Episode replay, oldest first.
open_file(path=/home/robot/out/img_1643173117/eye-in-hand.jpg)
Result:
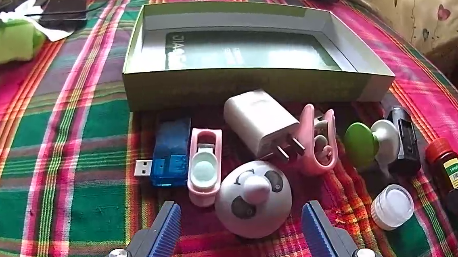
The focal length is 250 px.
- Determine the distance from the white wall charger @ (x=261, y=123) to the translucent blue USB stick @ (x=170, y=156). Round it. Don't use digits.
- Six centimetres
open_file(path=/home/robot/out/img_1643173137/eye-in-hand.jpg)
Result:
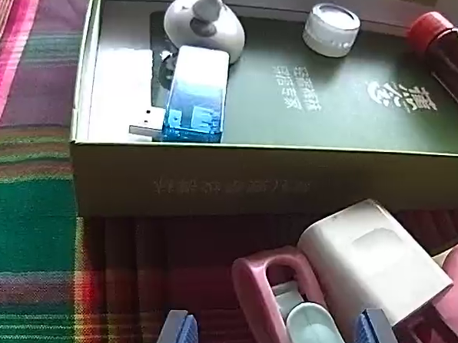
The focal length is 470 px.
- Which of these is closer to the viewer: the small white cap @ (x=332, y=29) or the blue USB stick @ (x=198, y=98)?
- The blue USB stick
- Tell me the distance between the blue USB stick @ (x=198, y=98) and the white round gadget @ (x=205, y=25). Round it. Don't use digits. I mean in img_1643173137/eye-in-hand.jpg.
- Five centimetres
